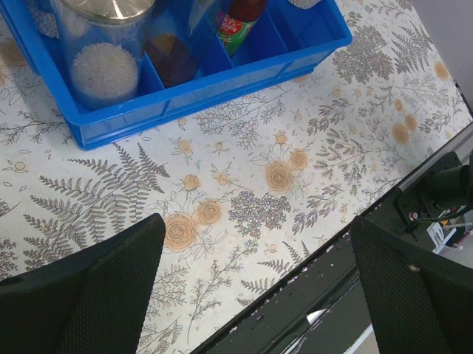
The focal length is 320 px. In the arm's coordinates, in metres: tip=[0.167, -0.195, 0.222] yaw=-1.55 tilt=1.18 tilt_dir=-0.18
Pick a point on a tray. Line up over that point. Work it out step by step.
Tray: pixel (295, 37)
Spot straight below the gripper: (172, 245)
Error right in the image ≈ 0.148 m
Error up in the image ≈ 0.300 m
Image right, in the arm's axes = (cos(yaw), sin(yaw)) = (cos(-1.55), sin(-1.55)) = (0.021, -1.000)
Image up, in the arm's axes = (-sin(yaw), cos(yaw)) = (1.000, 0.021)
Move = error right × image right + error up × image up = 0.148 × (0.021, -1.000) + 0.300 × (1.000, 0.021) = (0.303, -0.142) m
New position = tip + move = (0.167, -0.195) + (0.303, -0.142) = (0.470, -0.337) m
Length of the move = √(0.303² + (-0.142)²) = 0.335 m
Lined up already (within 0.02 m)? 0.335 ≥ 0.02, so no
